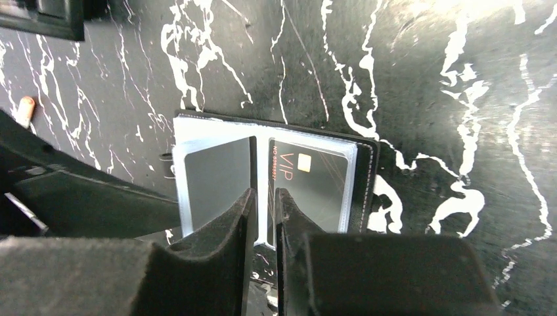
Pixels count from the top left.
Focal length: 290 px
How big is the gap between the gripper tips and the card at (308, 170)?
4.8 centimeters
